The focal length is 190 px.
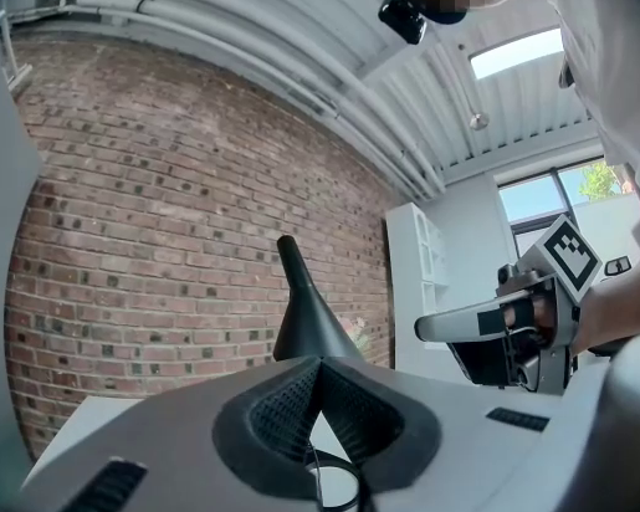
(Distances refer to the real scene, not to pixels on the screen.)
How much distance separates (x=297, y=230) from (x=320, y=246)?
172mm

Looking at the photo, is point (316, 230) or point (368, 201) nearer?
point (316, 230)

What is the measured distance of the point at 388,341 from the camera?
1.409 m

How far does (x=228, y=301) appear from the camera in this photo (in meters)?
0.702

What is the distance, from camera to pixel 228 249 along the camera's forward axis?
74.5 cm

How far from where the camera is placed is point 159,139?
593mm

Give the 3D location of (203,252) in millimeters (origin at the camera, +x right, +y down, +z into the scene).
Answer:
(-461, -16, 672)

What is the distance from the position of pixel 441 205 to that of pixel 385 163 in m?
1.171

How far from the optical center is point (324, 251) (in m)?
1.126

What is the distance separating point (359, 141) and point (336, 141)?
25.3 centimetres

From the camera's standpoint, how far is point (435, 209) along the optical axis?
95.59 inches

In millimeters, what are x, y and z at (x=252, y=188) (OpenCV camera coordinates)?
(-331, -339, 878)

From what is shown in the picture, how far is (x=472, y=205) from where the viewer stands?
2.070 m

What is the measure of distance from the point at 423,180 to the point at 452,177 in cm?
70.2

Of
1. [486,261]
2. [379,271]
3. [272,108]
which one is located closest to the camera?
[272,108]

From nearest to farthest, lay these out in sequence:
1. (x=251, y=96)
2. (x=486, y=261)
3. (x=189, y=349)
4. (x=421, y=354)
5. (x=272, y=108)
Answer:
(x=189, y=349)
(x=251, y=96)
(x=272, y=108)
(x=421, y=354)
(x=486, y=261)

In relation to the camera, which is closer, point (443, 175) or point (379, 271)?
point (379, 271)

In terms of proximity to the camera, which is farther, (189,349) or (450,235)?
(450,235)

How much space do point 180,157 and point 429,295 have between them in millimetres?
1830

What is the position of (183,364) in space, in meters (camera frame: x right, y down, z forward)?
(-0.499, 0.392, 0.530)

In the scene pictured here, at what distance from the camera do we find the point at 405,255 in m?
1.450

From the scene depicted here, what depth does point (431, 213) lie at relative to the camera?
245.9 cm

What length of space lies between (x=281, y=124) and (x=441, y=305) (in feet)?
8.105
